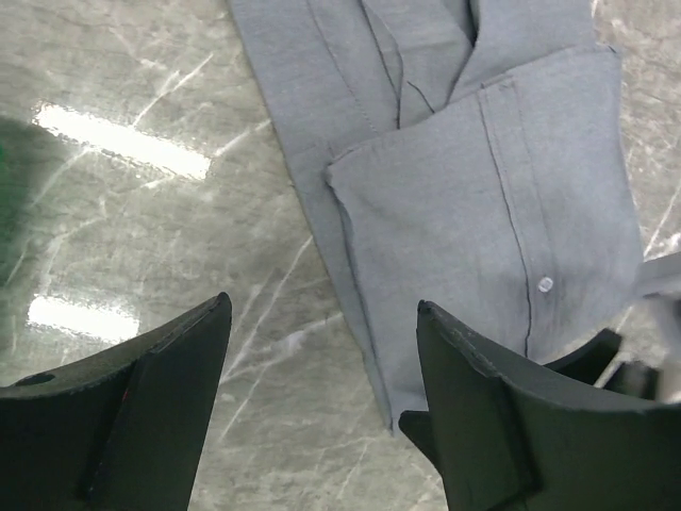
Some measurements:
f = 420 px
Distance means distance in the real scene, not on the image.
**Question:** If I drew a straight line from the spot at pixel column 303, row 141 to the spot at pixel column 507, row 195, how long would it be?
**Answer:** I get 144 millimetres.

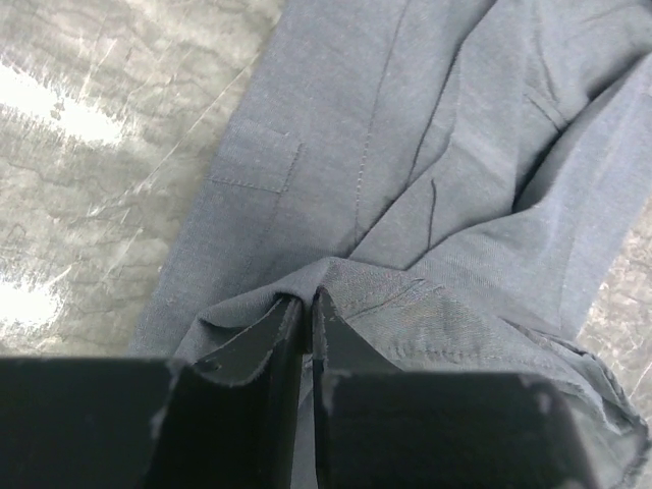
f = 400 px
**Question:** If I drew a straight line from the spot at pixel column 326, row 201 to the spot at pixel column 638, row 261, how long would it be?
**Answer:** I get 273 millimetres.

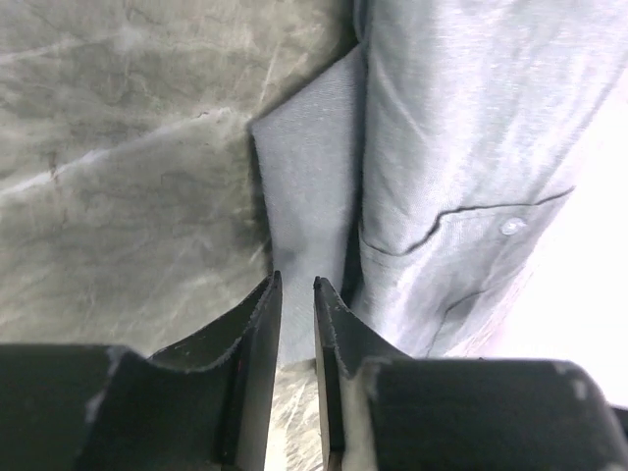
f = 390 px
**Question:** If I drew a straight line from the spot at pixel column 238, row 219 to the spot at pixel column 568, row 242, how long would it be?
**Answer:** I get 683 millimetres.

